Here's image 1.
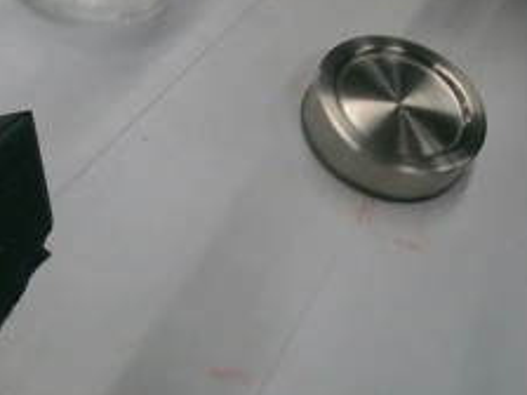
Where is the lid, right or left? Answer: right
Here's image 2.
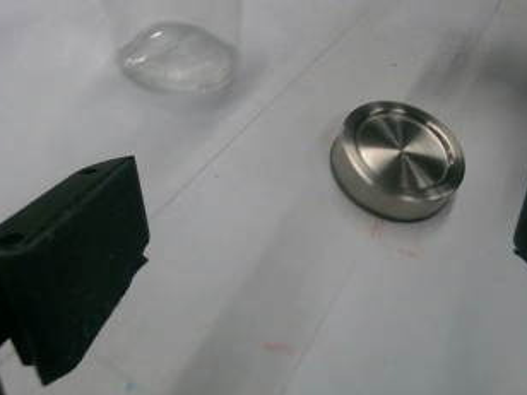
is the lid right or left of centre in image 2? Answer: right
